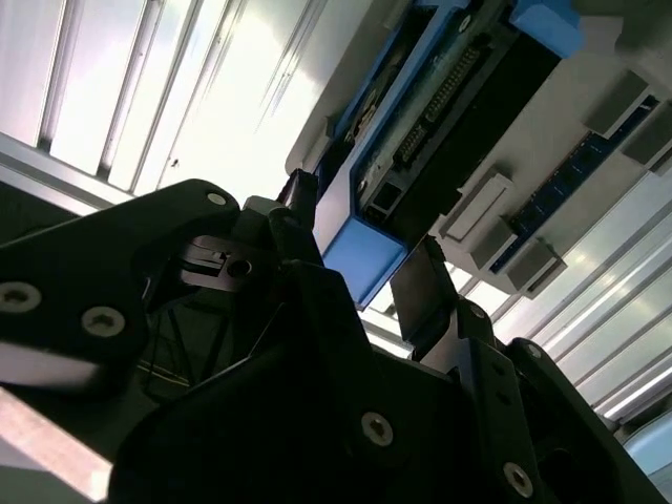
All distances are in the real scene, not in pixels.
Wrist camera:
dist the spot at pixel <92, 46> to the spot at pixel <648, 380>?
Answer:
Around 52 centimeters.
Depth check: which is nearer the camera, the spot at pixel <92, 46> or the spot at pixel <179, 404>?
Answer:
The spot at pixel <179, 404> is nearer the lens.
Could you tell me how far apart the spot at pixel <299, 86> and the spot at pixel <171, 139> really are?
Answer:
Roughly 9 centimeters.
